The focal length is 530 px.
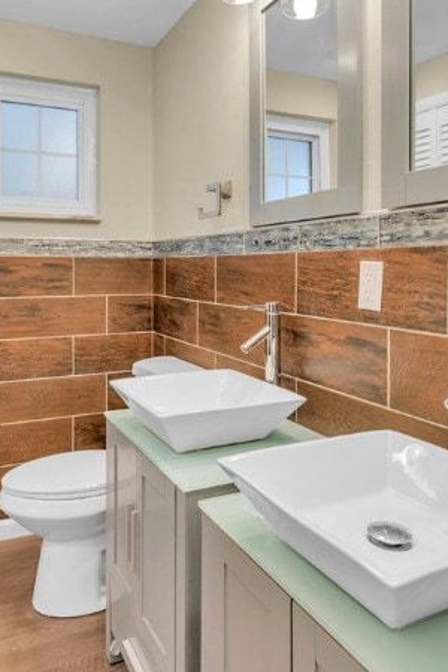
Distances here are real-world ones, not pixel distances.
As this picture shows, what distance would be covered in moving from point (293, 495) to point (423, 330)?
480 mm

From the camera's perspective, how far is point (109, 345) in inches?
104

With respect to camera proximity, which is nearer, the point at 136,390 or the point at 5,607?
the point at 136,390

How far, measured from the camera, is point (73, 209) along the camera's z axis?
258 centimetres

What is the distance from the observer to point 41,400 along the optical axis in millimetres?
2511

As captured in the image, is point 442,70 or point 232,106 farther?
point 232,106

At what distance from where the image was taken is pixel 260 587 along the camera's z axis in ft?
2.84

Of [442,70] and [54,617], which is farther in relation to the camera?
[54,617]

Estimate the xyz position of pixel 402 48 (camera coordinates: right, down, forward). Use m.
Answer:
(0.42, -0.68, 1.18)

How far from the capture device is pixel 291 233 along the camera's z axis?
162 centimetres

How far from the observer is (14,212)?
237 centimetres

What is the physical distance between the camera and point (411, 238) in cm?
122

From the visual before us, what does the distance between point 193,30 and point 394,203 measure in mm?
1499

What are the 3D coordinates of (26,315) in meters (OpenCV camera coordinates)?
(-0.93, -0.10, 2.43)

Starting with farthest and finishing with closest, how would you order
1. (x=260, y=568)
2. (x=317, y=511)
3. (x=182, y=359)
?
(x=182, y=359) → (x=317, y=511) → (x=260, y=568)

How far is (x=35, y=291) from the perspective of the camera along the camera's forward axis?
96.0 inches

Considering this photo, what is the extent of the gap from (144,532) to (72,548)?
28.8 inches

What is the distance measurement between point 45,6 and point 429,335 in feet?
7.03

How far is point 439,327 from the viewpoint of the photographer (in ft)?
3.86

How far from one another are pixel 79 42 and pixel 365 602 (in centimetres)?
262

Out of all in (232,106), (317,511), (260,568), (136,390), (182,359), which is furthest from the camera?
(182,359)

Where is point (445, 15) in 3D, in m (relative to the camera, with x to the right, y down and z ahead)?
(0.49, -0.70, 1.09)

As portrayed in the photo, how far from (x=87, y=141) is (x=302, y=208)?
1510 mm
